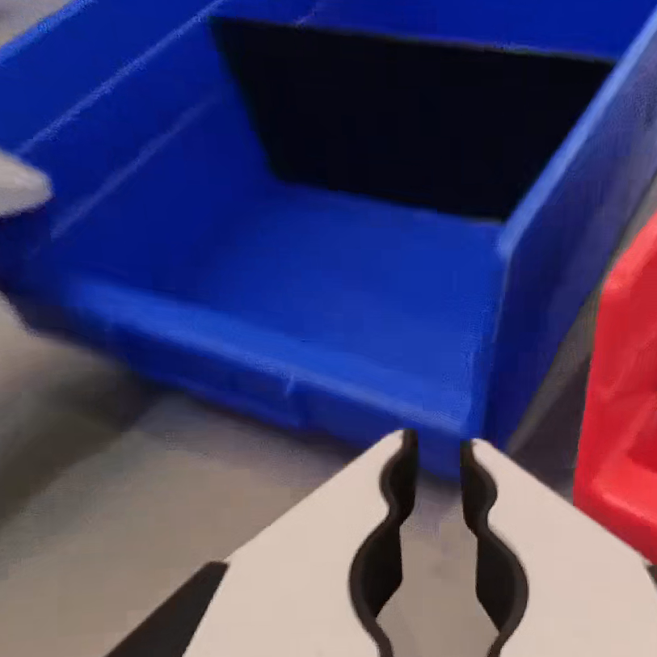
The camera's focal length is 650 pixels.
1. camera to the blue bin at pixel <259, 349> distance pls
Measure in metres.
0.211 m.
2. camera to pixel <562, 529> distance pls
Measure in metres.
0.092 m.
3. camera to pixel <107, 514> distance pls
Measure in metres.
0.251 m.
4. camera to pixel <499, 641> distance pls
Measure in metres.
0.072 m.
